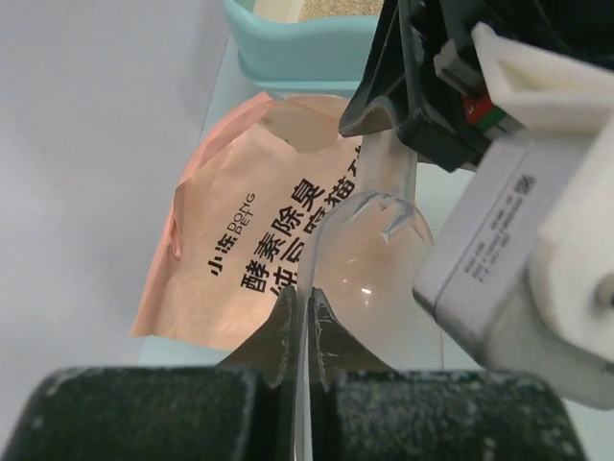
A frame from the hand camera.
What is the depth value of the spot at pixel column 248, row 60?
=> 48.9 centimeters
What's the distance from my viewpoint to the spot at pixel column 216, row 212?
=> 26.7 centimeters
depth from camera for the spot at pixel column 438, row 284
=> 7.1 centimeters
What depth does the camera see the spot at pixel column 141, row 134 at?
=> 53.7 centimeters
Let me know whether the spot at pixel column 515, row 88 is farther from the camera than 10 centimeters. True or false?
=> false
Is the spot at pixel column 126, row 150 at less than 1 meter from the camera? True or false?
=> true
